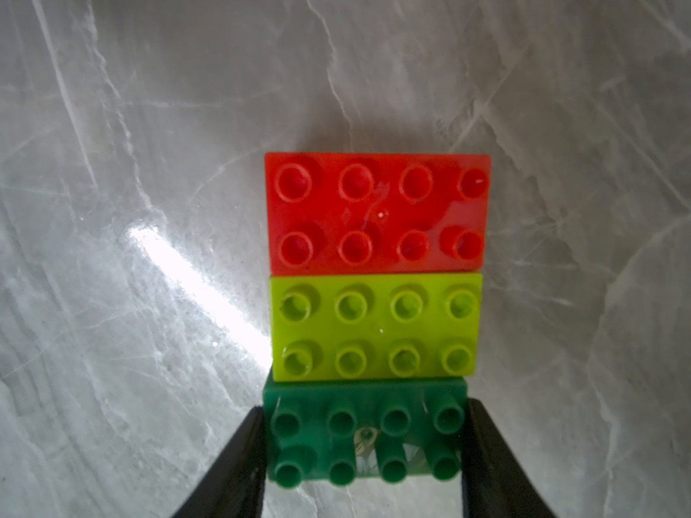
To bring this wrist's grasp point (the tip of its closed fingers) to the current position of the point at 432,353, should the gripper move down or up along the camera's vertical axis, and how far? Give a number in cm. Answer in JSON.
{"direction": "up", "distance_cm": 2.3}

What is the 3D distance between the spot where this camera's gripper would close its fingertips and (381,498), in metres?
0.083

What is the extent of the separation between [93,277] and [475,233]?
14.6 cm

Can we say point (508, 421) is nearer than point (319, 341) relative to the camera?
No

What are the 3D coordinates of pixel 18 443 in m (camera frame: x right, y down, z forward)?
(-0.149, 0.079, 0.131)

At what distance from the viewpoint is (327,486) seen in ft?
0.474

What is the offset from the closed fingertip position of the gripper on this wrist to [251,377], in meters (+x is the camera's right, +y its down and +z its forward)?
(-0.042, 0.000, 0.036)

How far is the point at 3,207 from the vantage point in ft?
0.369

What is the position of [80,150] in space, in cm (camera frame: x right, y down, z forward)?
(-10.2, -3.9, 11.0)

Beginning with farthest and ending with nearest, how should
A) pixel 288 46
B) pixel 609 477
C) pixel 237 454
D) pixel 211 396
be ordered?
pixel 609 477
pixel 211 396
pixel 288 46
pixel 237 454

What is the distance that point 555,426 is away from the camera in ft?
0.475

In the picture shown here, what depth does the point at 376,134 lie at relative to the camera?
0.115 metres

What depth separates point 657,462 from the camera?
152mm

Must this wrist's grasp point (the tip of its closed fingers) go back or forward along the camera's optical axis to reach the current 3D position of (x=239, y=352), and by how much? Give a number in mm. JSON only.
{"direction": "forward", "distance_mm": 33}

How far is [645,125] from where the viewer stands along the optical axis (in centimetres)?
12.0

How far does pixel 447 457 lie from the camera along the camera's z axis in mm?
88

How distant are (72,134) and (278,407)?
121 mm

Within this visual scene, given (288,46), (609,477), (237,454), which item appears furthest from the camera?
(609,477)

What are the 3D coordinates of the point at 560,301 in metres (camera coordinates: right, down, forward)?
(0.097, 0.018, 0.132)

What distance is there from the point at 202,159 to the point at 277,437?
3.80 inches

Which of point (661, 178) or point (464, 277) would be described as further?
point (661, 178)

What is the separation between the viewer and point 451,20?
0.109 meters

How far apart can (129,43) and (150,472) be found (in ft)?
0.563

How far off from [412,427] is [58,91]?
0.166 m

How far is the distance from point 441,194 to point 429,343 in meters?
0.042

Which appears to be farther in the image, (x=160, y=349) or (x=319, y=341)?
(x=160, y=349)

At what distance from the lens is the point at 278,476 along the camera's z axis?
0.088 meters
